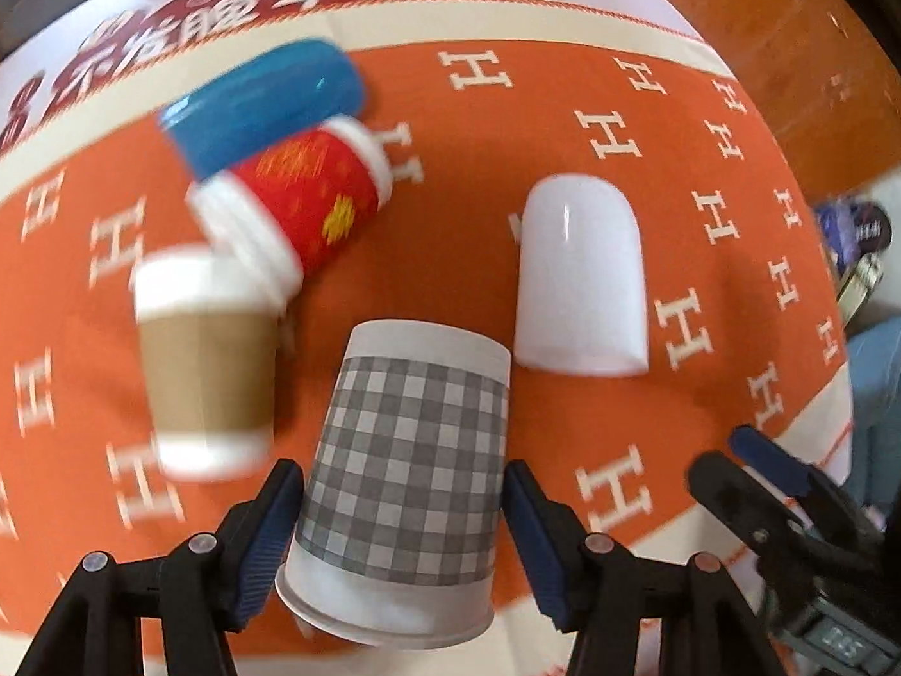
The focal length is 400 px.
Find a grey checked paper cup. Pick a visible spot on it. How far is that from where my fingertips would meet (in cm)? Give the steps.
Where the fingertips would meet: at (403, 462), depth ≈ 13.1 cm
Grey checked paper cup: at (407, 469), depth ≈ 9.5 cm
Forward = object depth - fingertip depth = 9.5 - 13.1 = -3.6 cm
Right of the fingertips ≈ 0.1 cm
Down from the fingertips ≈ -0.8 cm
Straight-line distance = √(forward² + right² + down²) = √((-3.6)² + 0.1² + (-0.8)²) = 3.7 cm
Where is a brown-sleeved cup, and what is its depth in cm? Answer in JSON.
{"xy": [205, 361], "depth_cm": 13.6}
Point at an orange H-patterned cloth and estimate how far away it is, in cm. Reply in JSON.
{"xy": [638, 418], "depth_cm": 20.6}
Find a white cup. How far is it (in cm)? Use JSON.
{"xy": [580, 277], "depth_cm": 15.6}
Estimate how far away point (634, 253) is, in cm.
16.1
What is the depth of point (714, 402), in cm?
21.2
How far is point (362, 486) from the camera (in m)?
0.10
